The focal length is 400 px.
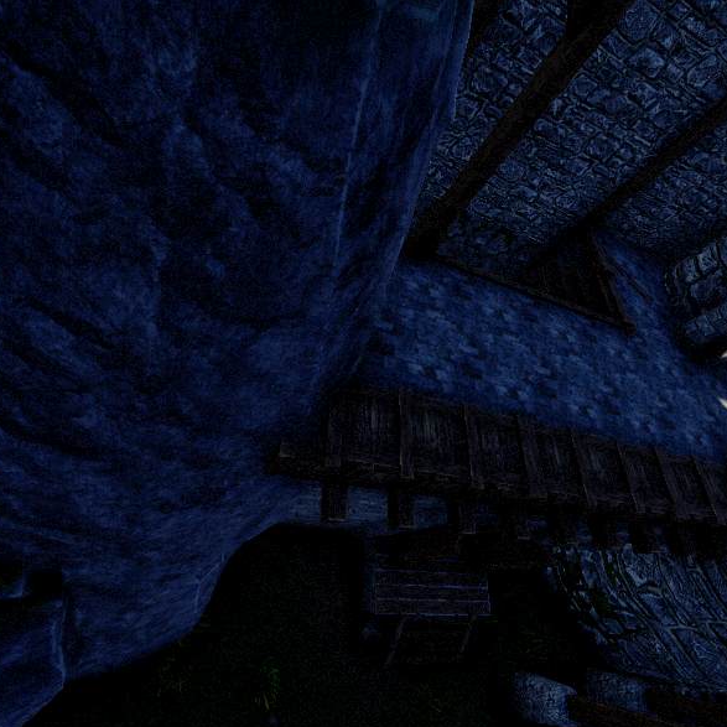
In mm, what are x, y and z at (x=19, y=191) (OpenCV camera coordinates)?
(-1869, -935, 2110)

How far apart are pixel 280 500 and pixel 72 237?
4287 millimetres

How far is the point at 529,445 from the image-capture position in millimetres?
5682

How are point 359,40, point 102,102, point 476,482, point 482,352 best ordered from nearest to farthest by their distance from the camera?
1. point 102,102
2. point 359,40
3. point 476,482
4. point 482,352

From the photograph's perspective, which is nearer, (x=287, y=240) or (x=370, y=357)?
(x=287, y=240)

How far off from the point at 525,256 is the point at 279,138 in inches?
412

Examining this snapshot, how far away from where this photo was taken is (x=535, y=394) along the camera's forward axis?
20.8 ft

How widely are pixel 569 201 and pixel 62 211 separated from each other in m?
10.4

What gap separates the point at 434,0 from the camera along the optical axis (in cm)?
241

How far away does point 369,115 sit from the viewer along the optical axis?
96.4 inches

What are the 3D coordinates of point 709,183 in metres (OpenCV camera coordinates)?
(7.92, -4.12, 9.09)

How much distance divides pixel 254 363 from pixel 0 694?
5593 millimetres

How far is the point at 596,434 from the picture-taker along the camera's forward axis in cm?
653

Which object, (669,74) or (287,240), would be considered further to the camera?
(669,74)

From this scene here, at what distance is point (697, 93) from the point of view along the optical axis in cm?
745

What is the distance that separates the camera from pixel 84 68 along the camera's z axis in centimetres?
181

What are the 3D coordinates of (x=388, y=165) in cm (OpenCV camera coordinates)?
(18, -148, 293)

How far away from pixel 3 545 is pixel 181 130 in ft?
14.8

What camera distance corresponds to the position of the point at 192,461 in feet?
13.0

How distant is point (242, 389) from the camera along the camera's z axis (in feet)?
11.8

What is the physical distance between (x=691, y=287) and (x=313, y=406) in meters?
10.3

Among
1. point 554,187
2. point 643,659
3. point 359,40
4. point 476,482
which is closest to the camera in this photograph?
point 359,40

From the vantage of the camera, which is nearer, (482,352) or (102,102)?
(102,102)
